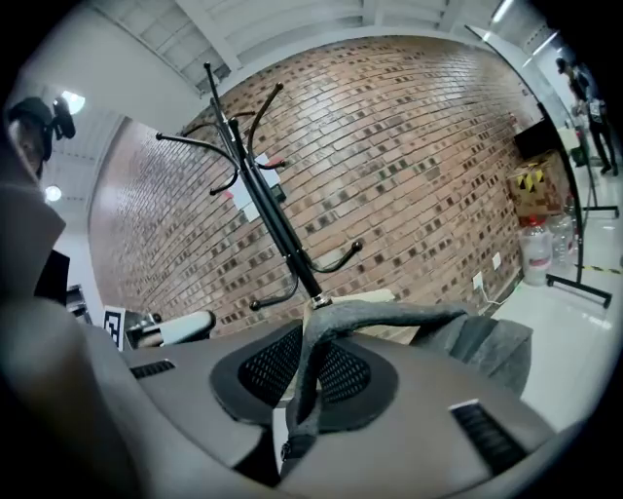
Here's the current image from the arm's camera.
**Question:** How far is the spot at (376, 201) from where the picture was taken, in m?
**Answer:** 0.687 m.

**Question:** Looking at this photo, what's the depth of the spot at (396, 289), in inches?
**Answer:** 28.1 in.

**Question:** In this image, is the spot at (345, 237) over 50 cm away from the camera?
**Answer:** Yes.

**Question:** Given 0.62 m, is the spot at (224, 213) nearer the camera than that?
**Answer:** No.

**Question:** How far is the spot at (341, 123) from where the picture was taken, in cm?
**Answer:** 66.7 cm.

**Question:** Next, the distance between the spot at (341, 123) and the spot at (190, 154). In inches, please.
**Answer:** 42.4 in.

